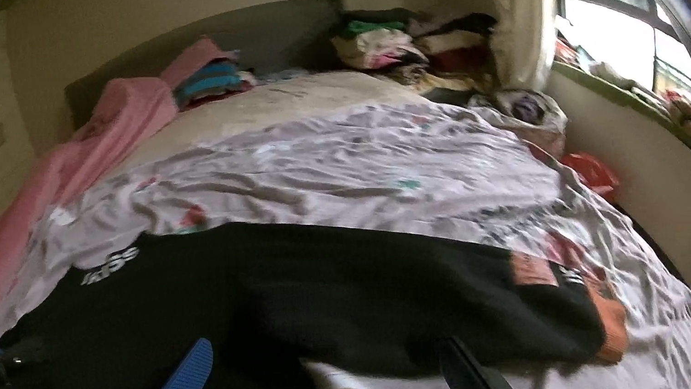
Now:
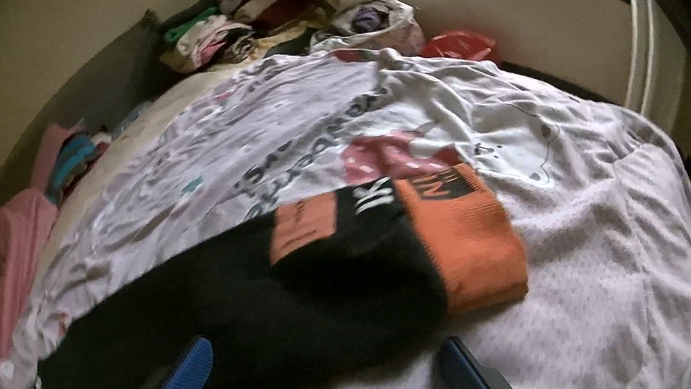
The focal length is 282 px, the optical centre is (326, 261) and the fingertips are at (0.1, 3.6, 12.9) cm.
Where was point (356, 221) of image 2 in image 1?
[566, 285]
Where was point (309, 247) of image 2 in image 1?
[545, 286]
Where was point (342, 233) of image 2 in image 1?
[561, 288]
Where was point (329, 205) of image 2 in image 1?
[547, 267]
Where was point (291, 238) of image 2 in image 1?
[530, 276]
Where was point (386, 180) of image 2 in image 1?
[577, 271]
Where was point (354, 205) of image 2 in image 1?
[562, 275]
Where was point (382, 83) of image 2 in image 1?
[571, 200]
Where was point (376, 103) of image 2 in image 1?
[565, 213]
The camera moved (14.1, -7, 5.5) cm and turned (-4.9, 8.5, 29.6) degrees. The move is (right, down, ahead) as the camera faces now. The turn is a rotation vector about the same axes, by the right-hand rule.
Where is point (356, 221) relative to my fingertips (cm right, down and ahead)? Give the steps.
In image 1: (566, 285)
Lens distortion: too large to triangulate
Estimated depth ≈ 13.9 cm
Right of the camera = (x − centre x) × depth / focal length = (356 − 326) × 13.9 / 282 = 1.5 cm
Down from the camera = (y − centre y) × depth / focal length = (221 − 261) × 13.9 / 282 = -2.0 cm
Offset = (right, down, depth) − fingertips = (1.5, -2.0, 13.9) − (0.1, 3.6, 12.9) = (1.4, -5.6, 1.0) cm
If I closed now, would that point be between the fingertips? no
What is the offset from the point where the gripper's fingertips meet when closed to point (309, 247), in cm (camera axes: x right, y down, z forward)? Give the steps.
In image 1: (545, 286)
Lens distortion: too large to triangulate
Estimated depth ≈ 14.1 cm
Right of the camera = (x − centre x) × depth / focal length = (309 − 326) × 14.1 / 282 = -0.8 cm
Down from the camera = (y − centre y) × depth / focal length = (247 − 261) × 14.1 / 282 = -0.7 cm
Offset = (right, down, depth) − fingertips = (-0.8, -0.7, 14.1) − (0.1, 3.6, 12.9) = (-0.9, -4.3, 1.2) cm
If I closed now, would that point be between the fingertips? no
